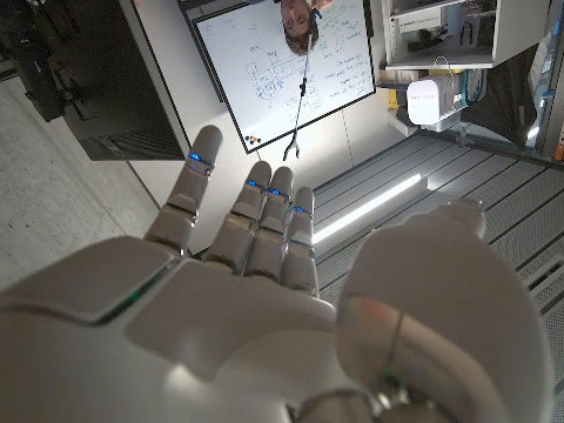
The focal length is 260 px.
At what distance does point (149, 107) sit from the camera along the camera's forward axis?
623mm

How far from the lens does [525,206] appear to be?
149.4cm

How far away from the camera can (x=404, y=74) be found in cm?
202.5

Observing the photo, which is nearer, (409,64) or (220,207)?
(409,64)

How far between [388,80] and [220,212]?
1833 millimetres

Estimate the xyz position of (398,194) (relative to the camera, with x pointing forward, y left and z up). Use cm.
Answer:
(190.5, -90.1, 12.1)

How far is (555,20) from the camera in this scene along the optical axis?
1.353 m

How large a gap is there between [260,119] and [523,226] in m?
1.802

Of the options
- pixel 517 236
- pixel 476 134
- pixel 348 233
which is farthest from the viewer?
pixel 476 134

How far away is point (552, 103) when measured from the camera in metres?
1.511

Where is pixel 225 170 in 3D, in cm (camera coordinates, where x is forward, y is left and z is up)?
(223.9, 45.9, 31.0)

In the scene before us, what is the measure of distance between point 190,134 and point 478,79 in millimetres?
2138

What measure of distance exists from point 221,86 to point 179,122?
1.249 metres

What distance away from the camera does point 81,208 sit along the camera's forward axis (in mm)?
1160

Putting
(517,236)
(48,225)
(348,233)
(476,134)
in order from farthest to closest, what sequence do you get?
(476,134)
(348,233)
(517,236)
(48,225)

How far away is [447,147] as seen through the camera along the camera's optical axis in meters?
2.284

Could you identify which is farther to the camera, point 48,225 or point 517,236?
point 517,236

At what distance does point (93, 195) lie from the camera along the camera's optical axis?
4.280 ft

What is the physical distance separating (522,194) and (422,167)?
2.497 ft

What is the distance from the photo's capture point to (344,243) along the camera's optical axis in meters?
1.868

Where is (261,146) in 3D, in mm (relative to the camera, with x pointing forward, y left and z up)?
(1985, 142, 450)

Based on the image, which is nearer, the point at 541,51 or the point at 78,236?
the point at 78,236

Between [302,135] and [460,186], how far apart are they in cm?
133.0
